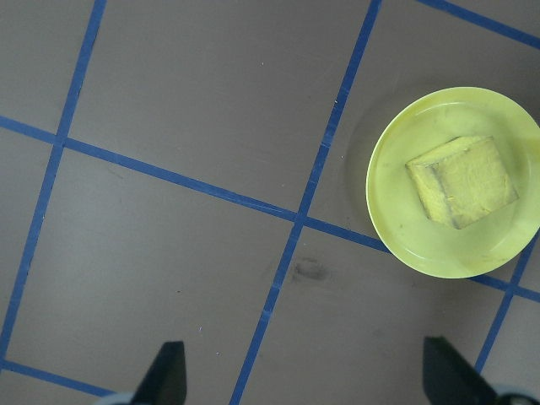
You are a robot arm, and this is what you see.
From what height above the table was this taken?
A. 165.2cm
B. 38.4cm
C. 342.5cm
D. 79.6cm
B.
